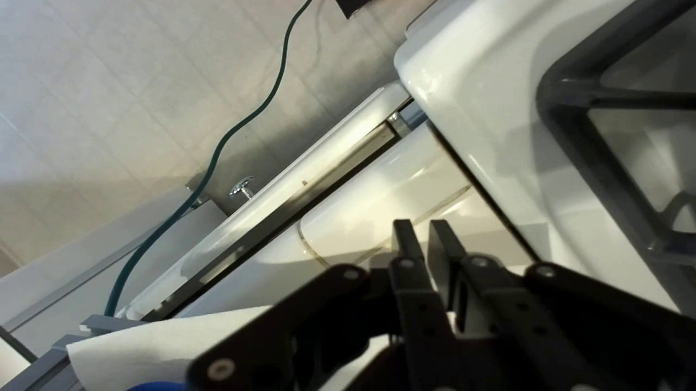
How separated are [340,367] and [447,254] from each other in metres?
0.05

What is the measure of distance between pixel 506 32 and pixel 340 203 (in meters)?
0.13

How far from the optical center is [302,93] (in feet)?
4.00

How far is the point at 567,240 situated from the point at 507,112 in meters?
0.08

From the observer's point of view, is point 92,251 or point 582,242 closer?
point 582,242

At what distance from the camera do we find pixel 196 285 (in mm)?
365

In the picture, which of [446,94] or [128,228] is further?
[128,228]

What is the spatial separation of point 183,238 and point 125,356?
1012mm

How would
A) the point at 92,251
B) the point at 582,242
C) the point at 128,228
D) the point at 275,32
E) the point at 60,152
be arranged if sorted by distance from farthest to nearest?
the point at 60,152 > the point at 275,32 > the point at 128,228 > the point at 92,251 > the point at 582,242

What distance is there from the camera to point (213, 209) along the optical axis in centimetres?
138.5

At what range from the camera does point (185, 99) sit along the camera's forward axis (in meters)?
1.32

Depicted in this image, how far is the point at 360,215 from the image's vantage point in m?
0.24

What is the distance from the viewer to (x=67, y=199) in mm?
1580

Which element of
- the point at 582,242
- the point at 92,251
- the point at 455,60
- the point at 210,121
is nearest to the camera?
the point at 455,60

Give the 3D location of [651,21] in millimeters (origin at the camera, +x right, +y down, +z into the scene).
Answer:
(139, -82, 184)

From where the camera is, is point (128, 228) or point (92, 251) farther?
point (128, 228)

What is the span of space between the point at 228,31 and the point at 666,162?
4.065 feet

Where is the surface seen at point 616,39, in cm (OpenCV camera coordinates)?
(12.7, -7.5, 19.0)

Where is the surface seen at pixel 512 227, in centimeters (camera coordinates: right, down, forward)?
(9.6, 1.8, 23.6)

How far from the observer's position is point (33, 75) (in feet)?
4.63

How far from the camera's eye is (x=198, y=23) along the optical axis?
4.019 ft

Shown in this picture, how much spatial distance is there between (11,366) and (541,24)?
0.46 metres

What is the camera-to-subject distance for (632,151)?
213mm
